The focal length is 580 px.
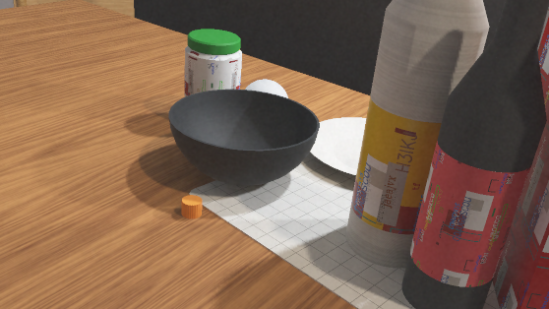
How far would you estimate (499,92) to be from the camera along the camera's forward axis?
1.324ft

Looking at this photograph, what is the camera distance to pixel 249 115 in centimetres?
74.8

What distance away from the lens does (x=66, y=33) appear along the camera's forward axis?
1.105 metres

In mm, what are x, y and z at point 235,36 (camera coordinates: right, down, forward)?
(-50, -153, 764)

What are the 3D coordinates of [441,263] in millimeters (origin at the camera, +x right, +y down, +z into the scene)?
(138, 90, 467)

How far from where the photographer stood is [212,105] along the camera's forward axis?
733 millimetres

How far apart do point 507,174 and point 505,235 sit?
0.212 ft

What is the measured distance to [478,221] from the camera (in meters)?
0.440

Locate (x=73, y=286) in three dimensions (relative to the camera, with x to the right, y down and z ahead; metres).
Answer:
(-0.169, 0.112, 0.496)

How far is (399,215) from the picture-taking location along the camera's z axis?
523mm

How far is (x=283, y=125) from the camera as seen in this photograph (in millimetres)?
734

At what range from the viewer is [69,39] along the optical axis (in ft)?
3.531

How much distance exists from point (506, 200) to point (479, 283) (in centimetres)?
8.3

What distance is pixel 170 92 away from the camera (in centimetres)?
89.8
